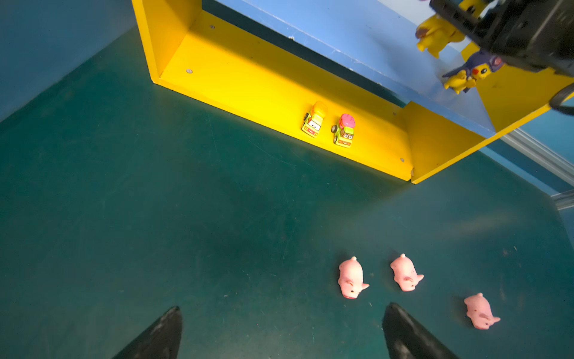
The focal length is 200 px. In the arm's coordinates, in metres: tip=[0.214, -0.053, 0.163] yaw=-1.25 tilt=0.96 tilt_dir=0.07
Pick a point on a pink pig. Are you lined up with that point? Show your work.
Pink pig: pixel (351, 283)
Spot straight below the gripper: (236, 302)
Error right in the picture ≈ 0.140 m
Error up in the picture ≈ 0.020 m
Picture right, in the arm's axes = (cos(yaw), sin(yaw)) = (cos(-1.25), sin(-1.25)) = (0.315, -0.949)
Picture up, in the arm's axes = (-sin(yaw), cos(yaw)) = (0.949, 0.315)
Move = error right × picture right + error up × picture up = 0.140 × (0.315, -0.949) + 0.020 × (0.949, 0.315) = (0.063, -0.127) m
New position = tip + move = (0.214, -0.053) + (0.063, -0.127) = (0.277, -0.180) m
Length of the move = √(0.063² + (-0.127)²) = 0.142 m
Lined up (within 0.02 m)? 0.142 ≥ 0.02, so no
